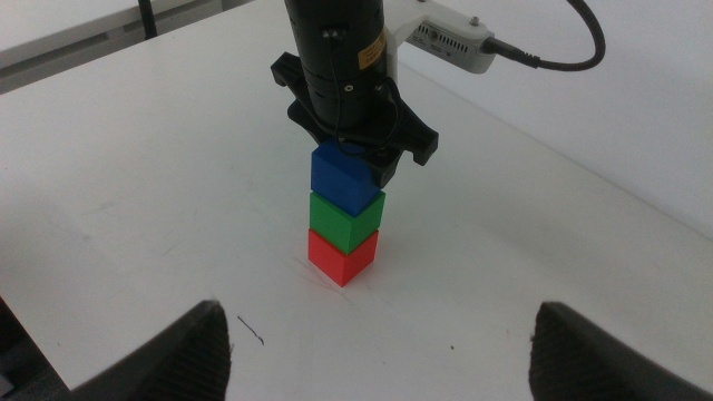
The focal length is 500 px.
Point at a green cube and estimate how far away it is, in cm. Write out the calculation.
Location: (345, 230)
Edges: (310, 222), (379, 222)
Apparent span = 379 - 310 = 69 px
True span ≈ 6.6 cm
Depth = focal length * true span / apparent span = 500 * 6.6 / 69 = 47.8 cm
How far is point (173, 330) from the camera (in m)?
0.098
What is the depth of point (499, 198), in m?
0.614
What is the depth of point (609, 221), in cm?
60.7
